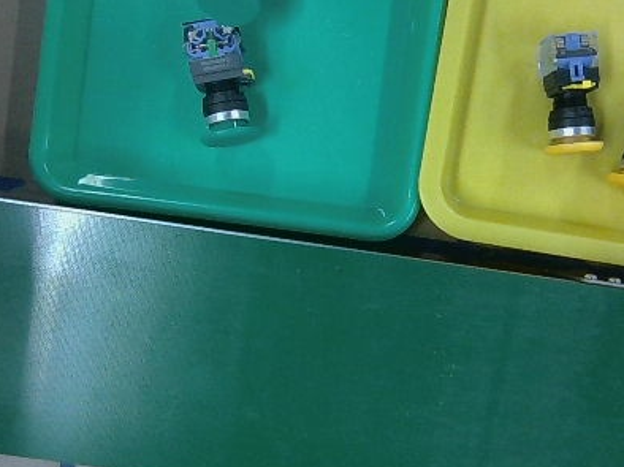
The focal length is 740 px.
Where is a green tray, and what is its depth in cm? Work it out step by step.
Pixel: (339, 45)
Opposite edges: (47, 9), (434, 57)
Apparent span = √((434 - 47)² + (57 - 9)²) = 390 px
Physical span ≈ 24.9 cm
Distance = focal length × physical span / apparent span = 740 × 24.9 / 390 = 47.2 cm
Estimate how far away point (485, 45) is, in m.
0.499
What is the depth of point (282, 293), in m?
0.438
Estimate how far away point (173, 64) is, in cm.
49.6
